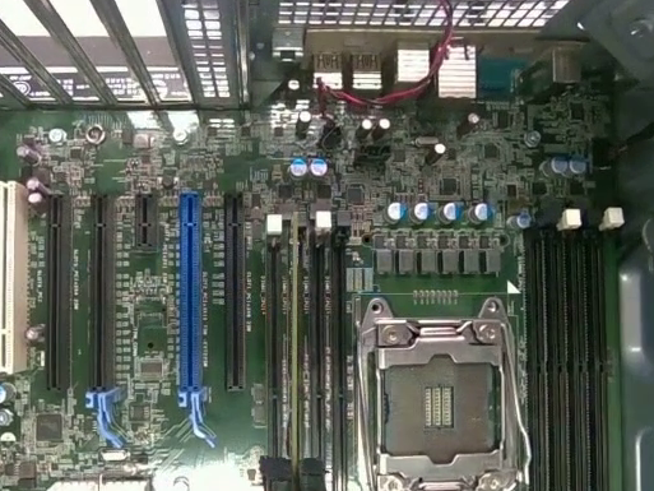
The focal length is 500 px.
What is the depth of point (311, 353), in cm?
24.2
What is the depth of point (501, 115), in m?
0.250
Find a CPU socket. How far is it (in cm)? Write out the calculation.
Location: (441, 431)
Endpoints: (357, 406), (519, 404)
Size in the image = sqrt((519 - 357)^2 + (406 - 404)^2) = 162 px
True size ≈ 7.9 cm
Distance from the camera = focal length * true size / size in the image = 500 * 7.9 / 162 = 24.4 cm
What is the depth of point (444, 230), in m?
0.247
